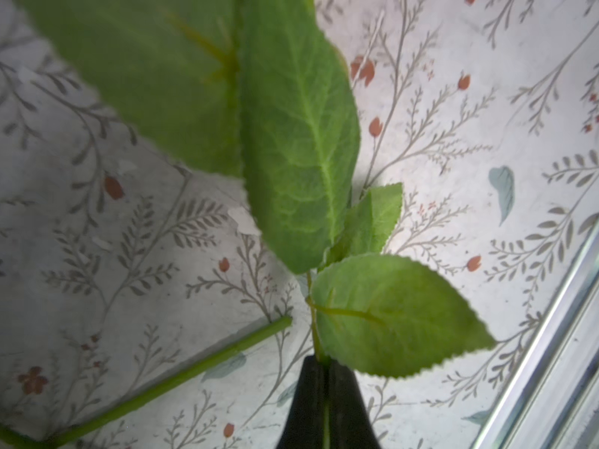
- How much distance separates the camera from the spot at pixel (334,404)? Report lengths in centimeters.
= 7.0
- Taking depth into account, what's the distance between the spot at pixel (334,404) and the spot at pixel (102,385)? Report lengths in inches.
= 5.2
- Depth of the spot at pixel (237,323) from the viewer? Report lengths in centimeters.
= 13.2
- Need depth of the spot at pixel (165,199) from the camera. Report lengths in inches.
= 4.9
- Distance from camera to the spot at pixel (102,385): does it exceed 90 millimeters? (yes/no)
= Yes
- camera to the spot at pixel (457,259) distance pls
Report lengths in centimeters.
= 12.5
